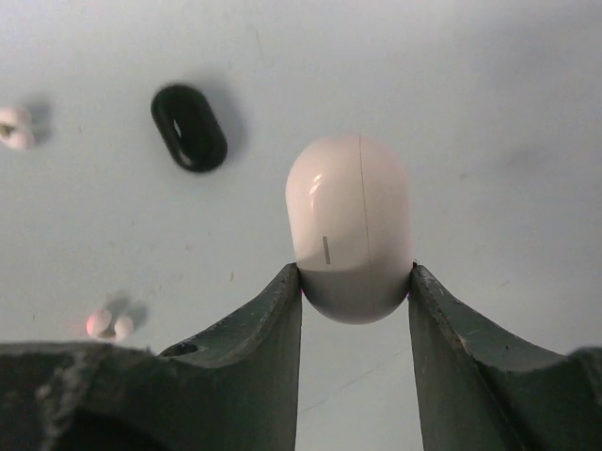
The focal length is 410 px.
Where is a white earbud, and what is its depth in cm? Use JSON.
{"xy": [13, 117], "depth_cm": 26.3}
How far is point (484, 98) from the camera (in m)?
0.369
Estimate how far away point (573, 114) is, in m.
0.395
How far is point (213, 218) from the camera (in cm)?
30.3
